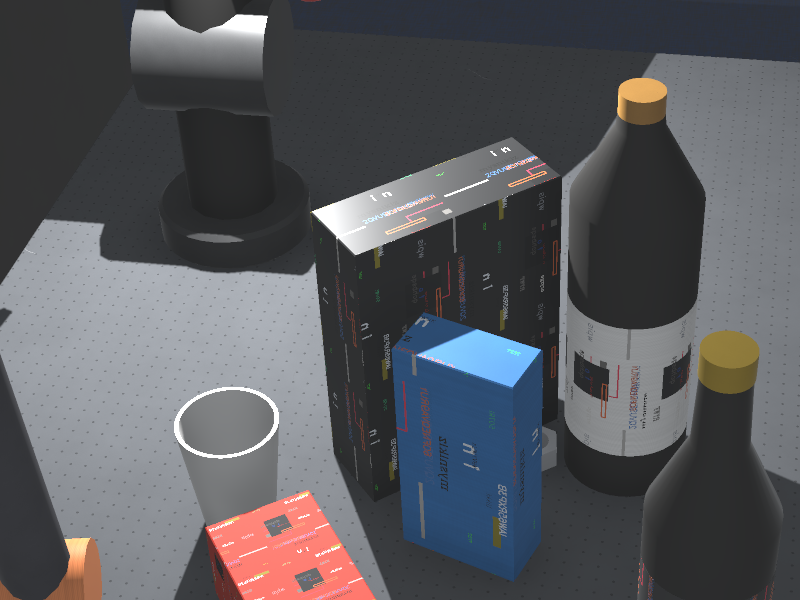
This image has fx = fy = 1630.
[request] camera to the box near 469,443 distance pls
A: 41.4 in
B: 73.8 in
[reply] A
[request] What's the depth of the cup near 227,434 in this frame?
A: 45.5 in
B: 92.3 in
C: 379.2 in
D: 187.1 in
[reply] A
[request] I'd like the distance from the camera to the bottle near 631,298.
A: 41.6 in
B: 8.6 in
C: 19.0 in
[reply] A
